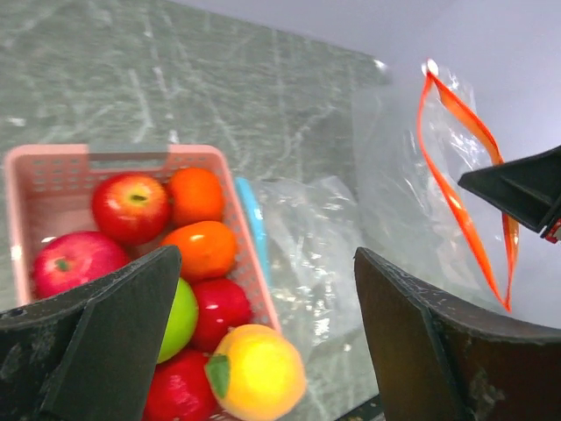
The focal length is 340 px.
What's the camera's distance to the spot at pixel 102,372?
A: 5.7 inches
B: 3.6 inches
B: 3.6 inches

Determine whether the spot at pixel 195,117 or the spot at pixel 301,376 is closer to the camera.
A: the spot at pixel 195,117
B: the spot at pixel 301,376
B: the spot at pixel 301,376

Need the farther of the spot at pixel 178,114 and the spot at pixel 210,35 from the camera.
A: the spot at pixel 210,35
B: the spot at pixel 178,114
A: the spot at pixel 210,35

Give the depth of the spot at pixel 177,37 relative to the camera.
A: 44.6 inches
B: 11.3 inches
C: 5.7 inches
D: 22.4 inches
D: 22.4 inches

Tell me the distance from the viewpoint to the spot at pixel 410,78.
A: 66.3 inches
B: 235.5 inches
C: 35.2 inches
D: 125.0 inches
C: 35.2 inches

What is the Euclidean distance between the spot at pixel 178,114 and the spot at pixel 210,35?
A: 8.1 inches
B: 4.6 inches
A: 8.1 inches

